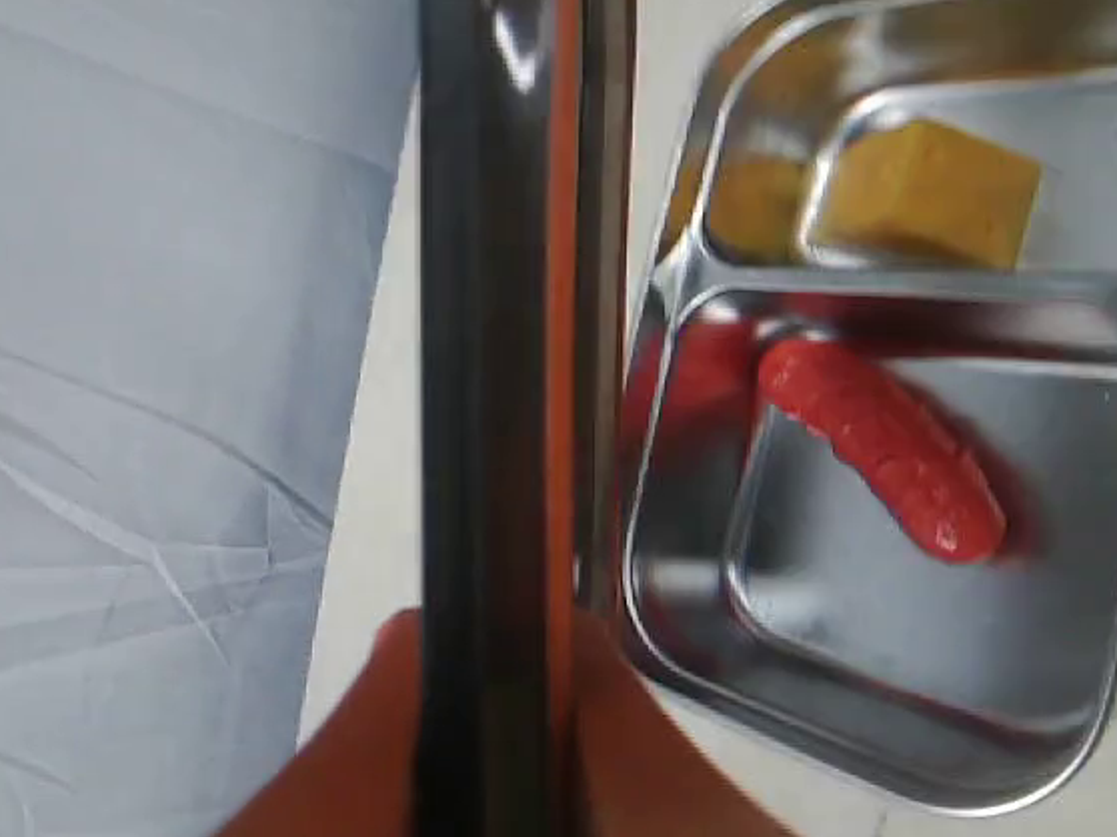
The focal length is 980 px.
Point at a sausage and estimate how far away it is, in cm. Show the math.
Pixel: (849, 399)
Edge pixels: (785, 343), (997, 550)
Size in the image = √((997 − 785)² + (550 − 343)²) = 296 px
Physical size ≈ 8.8 cm
Depth = focal length × physical size ÷ size in the image = 980 × 8.8 ÷ 296 = 29.1 cm
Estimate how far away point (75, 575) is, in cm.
50.6
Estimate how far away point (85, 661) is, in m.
0.51
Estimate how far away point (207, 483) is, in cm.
54.6
